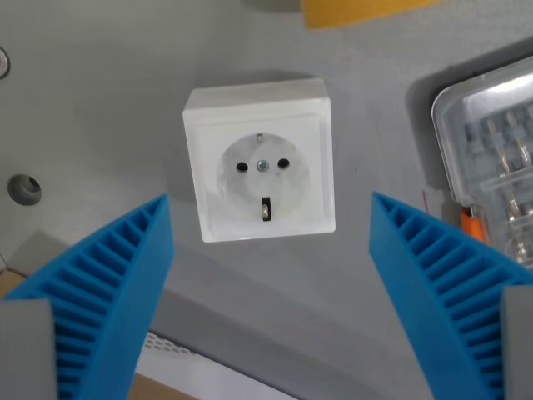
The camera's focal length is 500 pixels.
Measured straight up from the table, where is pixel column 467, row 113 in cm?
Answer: Its height is 1.6 cm.
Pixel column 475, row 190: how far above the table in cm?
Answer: It's 1.6 cm up.
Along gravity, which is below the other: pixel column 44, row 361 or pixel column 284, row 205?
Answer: Pixel column 284, row 205 is lower.
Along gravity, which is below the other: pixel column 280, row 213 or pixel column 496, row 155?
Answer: Pixel column 496, row 155 is lower.
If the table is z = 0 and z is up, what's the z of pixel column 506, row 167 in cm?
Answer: Its height is 1.7 cm.
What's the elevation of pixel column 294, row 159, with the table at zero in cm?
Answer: It's 3.6 cm up.
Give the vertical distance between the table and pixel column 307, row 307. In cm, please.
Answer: Its height is 0.0 cm.
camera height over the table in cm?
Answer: The camera is at 24.7 cm.
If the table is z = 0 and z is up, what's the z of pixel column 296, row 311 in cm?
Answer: Its height is 0.0 cm.
